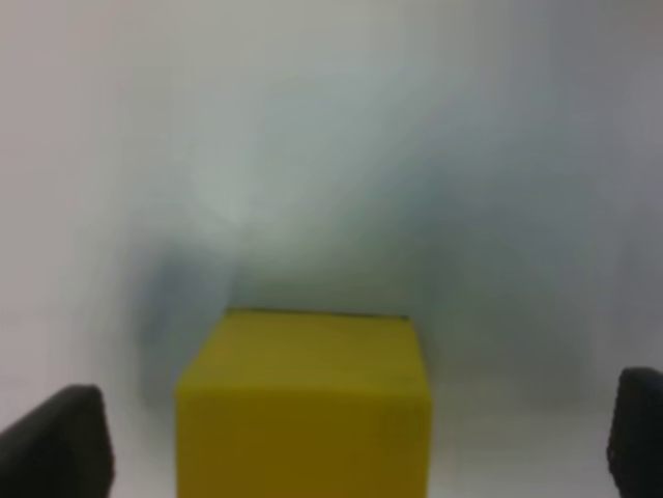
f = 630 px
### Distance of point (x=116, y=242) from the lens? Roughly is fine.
0.13 m

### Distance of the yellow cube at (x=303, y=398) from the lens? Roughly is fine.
0.09 m

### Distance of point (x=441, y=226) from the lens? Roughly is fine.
0.13 m

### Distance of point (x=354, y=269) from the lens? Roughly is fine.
0.13 m

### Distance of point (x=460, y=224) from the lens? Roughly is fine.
0.13 m

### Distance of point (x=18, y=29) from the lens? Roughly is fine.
0.13 m

